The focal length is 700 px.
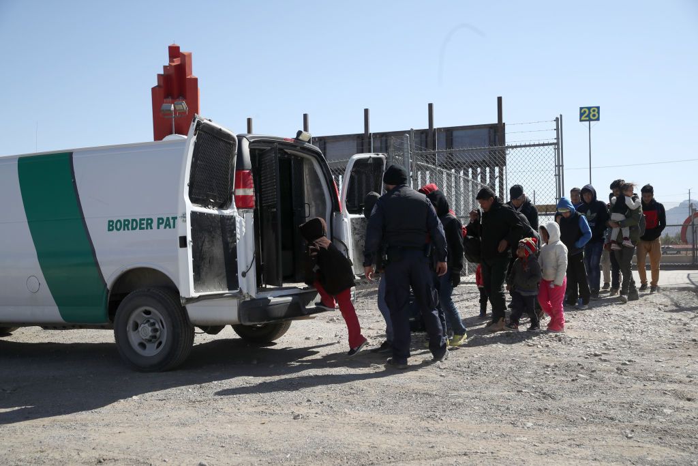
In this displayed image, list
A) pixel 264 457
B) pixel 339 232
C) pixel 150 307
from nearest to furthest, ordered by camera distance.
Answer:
1. pixel 264 457
2. pixel 150 307
3. pixel 339 232

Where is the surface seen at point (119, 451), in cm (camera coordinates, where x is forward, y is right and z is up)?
(421, -138, -131)

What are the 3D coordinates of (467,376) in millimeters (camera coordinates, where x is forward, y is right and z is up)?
(6043, 1026, -1234)

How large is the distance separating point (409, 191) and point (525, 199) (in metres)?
3.09

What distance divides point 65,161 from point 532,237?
514 cm

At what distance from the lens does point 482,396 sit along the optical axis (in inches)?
210

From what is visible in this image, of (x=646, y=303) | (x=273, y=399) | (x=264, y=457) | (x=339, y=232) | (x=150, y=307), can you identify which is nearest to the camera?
(x=264, y=457)

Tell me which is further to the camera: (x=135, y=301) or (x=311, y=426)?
(x=135, y=301)

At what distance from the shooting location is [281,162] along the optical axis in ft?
25.6

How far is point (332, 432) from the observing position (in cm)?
447

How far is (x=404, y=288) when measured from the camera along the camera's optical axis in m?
6.45

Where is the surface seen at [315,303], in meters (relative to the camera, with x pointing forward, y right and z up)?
(7.11, -0.34, -0.72)

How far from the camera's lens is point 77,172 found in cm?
682

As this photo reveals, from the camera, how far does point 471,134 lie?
21.7m

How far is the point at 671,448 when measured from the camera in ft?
13.2

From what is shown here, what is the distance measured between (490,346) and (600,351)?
1.10 metres

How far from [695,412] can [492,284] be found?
3585mm

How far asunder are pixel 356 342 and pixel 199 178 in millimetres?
2292

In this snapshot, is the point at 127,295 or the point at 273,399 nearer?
the point at 273,399

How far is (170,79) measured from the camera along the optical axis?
59.6 ft

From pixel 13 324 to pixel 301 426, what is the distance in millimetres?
4241

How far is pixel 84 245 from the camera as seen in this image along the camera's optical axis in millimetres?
6734

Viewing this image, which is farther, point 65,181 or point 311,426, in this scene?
point 65,181
